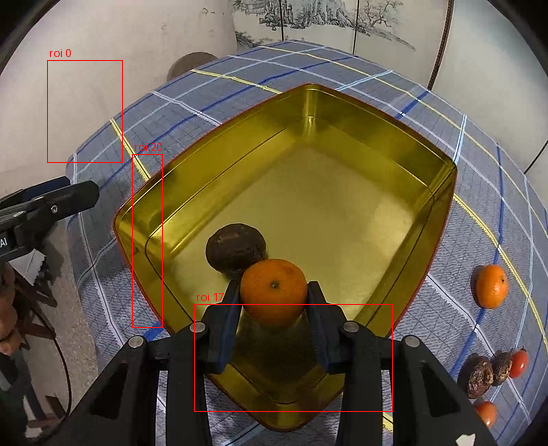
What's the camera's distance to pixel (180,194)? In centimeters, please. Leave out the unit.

16.6

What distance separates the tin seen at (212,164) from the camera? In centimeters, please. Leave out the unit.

17.4

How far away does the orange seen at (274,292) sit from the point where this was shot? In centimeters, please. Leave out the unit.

10.0

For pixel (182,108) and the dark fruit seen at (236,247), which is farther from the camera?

pixel (182,108)

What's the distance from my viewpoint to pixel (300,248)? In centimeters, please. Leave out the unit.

15.6

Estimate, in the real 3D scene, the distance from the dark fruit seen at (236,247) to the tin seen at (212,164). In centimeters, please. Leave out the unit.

8.9

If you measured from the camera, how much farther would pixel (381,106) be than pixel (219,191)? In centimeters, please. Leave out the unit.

6.3

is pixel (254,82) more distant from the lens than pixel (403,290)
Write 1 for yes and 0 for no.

1

